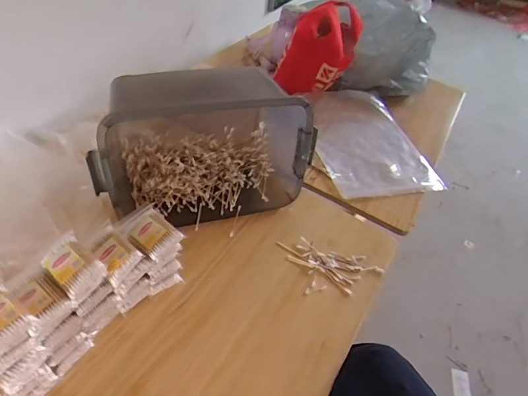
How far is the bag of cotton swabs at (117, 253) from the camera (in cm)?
55.3
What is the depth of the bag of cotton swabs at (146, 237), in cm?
59.3
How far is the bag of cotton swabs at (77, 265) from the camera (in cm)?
52.6
